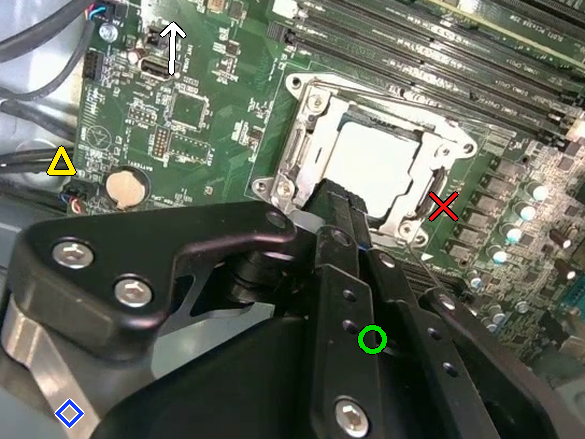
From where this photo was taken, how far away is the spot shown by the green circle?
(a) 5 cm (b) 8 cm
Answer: (b) 8 cm
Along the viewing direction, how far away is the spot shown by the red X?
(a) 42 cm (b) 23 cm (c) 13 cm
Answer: (b) 23 cm
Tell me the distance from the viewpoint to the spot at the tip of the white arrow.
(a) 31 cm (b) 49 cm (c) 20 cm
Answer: (c) 20 cm
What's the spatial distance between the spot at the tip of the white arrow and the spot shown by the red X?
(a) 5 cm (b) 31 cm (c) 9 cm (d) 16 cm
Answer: (d) 16 cm
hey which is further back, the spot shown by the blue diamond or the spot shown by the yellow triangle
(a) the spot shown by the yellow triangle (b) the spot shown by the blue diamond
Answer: (a) the spot shown by the yellow triangle
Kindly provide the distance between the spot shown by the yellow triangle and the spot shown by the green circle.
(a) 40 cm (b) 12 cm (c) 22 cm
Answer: (c) 22 cm
